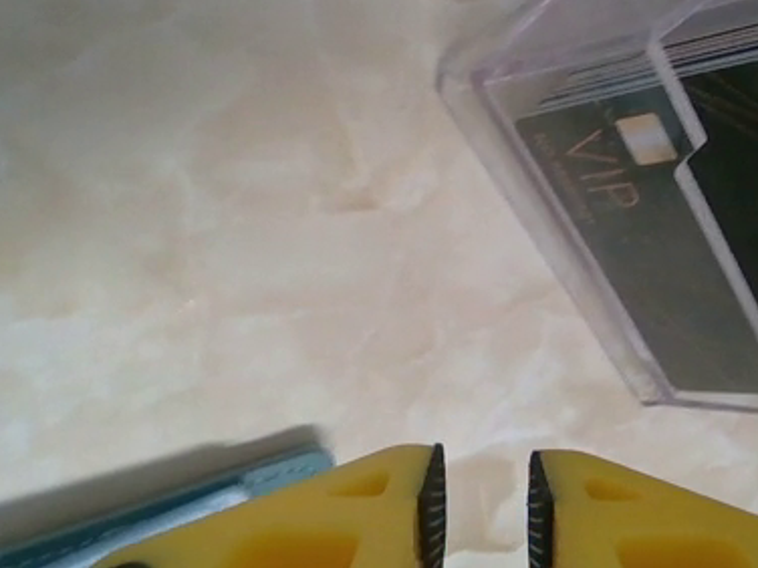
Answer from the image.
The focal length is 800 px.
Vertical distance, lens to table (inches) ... 5.7
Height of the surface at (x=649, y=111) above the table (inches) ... 1.5
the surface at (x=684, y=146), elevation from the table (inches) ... 1.7
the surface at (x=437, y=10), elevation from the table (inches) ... 0.0
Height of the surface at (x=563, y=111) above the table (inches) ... 0.9
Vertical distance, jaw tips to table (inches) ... 2.8
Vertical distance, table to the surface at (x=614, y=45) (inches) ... 1.5
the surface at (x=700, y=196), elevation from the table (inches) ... 1.5
